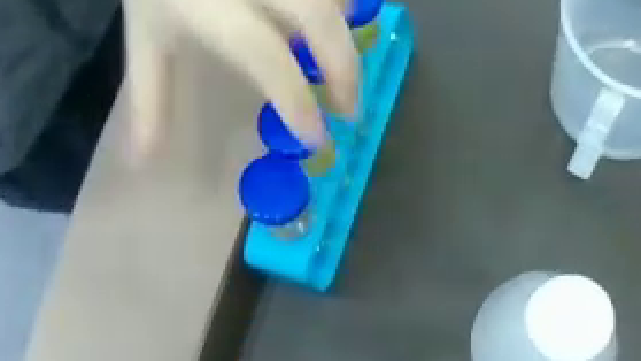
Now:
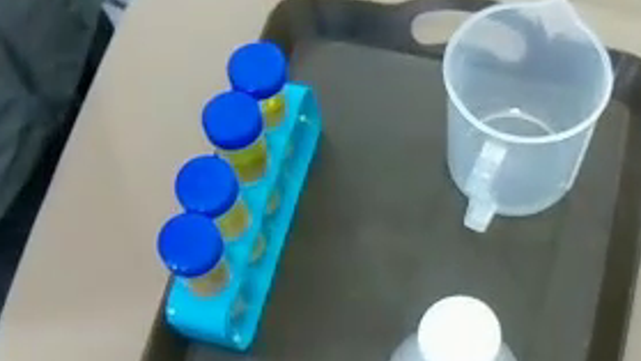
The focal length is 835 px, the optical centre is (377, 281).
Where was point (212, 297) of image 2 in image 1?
[294, 242]
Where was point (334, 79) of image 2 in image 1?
out of view
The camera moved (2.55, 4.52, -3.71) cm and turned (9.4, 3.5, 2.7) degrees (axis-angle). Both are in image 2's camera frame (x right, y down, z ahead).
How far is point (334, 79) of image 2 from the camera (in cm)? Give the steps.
In image 1: out of view, so can't triangulate
Estimated depth ~ 59.3 cm
